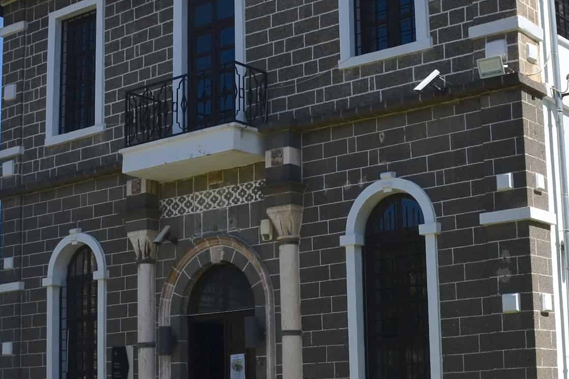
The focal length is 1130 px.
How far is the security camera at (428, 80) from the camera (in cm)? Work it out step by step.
Opposite edges: (414, 92), (439, 70)
Actual span ≈ 38.5 cm
Span in pixels = √((439 − 414)² + (92 − 70)²) = 33 px
Distance from the camera = focal length × actual span / span in pixels = 1130 × 38.5 / 33 = 1318.3 cm
